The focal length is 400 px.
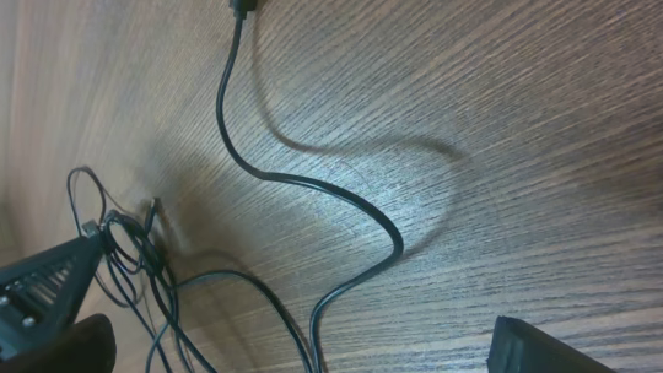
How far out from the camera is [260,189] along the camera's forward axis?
0.702ft

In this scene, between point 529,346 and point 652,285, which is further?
point 652,285

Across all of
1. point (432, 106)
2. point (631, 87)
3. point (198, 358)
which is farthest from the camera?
point (198, 358)

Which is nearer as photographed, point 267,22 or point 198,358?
point 267,22

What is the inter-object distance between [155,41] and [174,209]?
0.118m

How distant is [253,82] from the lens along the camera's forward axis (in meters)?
0.201

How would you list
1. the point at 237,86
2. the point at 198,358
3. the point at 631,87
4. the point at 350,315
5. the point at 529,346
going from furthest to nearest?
the point at 198,358, the point at 237,86, the point at 350,315, the point at 631,87, the point at 529,346

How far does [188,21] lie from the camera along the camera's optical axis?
0.231 meters

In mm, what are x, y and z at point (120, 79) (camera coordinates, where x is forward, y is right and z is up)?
(312, -171, 87)

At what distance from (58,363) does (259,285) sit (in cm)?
16.4

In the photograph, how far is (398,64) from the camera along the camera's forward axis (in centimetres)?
14.5

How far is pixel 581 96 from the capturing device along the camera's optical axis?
0.364 feet

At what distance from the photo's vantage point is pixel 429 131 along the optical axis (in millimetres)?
143

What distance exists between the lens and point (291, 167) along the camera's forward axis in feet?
0.636

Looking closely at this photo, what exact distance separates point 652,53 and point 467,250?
75 mm

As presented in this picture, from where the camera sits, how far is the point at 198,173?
256 millimetres

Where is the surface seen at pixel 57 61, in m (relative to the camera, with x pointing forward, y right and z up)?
(0.417, -0.301, 0.137)

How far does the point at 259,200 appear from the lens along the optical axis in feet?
0.708

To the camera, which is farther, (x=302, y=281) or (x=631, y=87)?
(x=302, y=281)

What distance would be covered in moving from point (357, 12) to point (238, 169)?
111 millimetres

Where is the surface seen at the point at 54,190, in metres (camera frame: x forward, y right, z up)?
(0.537, -0.392, -0.006)

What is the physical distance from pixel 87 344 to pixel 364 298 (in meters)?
0.119
